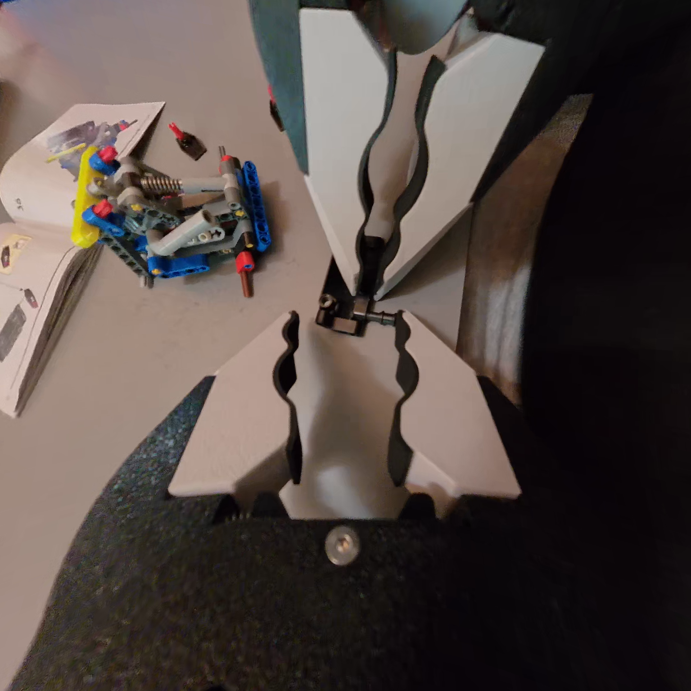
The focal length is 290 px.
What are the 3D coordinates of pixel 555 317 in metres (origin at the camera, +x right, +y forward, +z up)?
(0.095, 0.132, 0.013)

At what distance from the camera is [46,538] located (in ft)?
0.557

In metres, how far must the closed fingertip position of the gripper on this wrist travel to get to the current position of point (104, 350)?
0.167

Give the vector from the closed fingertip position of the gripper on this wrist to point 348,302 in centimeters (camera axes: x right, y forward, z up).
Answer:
(0.2, 0.6, 0.9)

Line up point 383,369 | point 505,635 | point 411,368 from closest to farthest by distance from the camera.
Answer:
point 505,635 → point 411,368 → point 383,369

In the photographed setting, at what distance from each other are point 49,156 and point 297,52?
279mm

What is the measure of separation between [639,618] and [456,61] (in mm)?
179

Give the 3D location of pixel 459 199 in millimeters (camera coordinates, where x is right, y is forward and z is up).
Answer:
(41, 105, 53)

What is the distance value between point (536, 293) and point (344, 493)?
13.5 centimetres

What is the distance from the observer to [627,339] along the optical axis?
10.9cm

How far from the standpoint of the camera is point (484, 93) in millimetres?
83

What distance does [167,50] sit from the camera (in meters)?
0.259

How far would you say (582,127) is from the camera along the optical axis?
0.151 meters

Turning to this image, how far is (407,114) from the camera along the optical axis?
0.182 m

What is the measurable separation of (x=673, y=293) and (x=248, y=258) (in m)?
0.187

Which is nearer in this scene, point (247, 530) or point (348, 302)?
point (247, 530)

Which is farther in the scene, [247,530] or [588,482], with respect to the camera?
[588,482]

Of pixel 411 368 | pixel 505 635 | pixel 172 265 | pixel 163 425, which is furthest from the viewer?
pixel 172 265

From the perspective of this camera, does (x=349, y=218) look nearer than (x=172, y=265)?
Yes

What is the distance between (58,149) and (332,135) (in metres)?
0.283

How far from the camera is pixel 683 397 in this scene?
94 mm

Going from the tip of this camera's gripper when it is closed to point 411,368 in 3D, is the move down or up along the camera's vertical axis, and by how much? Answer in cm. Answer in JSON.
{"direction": "down", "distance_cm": 2.2}

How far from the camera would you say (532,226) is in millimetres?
164

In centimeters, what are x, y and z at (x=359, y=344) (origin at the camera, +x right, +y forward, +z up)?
(0.7, 15.5, 0.0)

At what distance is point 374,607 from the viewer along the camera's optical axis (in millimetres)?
43

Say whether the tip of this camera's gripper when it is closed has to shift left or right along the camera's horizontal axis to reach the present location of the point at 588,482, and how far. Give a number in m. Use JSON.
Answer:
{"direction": "right", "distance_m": 0.093}

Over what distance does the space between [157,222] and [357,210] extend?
0.368ft
